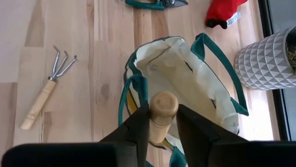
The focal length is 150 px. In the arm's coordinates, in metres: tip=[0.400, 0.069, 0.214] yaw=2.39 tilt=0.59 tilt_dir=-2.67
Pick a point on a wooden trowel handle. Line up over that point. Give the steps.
Wooden trowel handle: pixel (163, 107)
Where the gripper would land: (165, 109)
Offset right in the picture: about -0.008 m
Offset up in the picture: about 0.000 m
Picture right, in the arm's axes = (cos(yaw), sin(yaw)) = (cos(2.39), sin(2.39)) = (-0.731, 0.683)
Picture up, in the arm's axes = (-sin(yaw), cos(yaw)) = (-0.683, -0.731)
Move = offset right * picture right + offset up * picture up = -0.008 * (-0.731, 0.683) + 0.000 * (-0.683, -0.731) = (0.006, -0.005) m
Target = tip + move = (0.400, 0.069) + (0.006, -0.005) = (0.406, 0.064) m
Length of the move = sqrt(0.006^2 + (-0.005)^2) = 0.008 m
Lined up before moving (within 0.02 m)? 0.008 < 0.02, so yes
